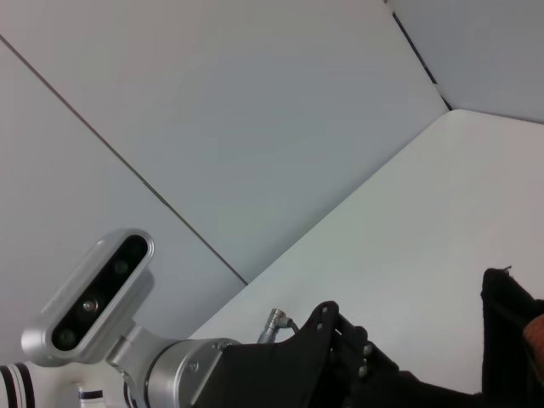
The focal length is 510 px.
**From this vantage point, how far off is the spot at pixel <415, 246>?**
Approximately 23.0 inches.

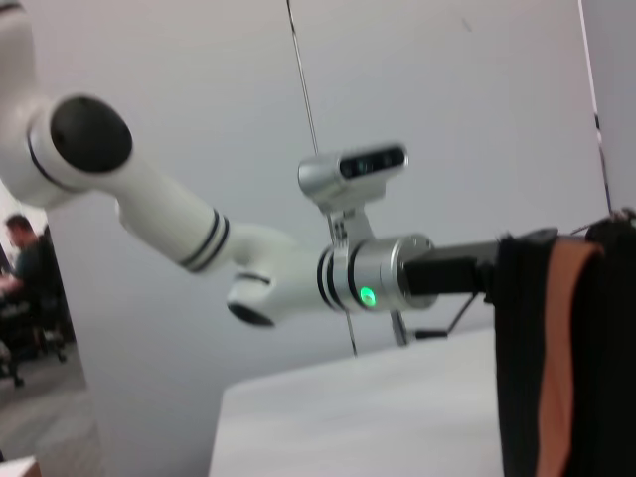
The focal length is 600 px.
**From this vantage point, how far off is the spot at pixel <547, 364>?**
Approximately 12.1 inches.

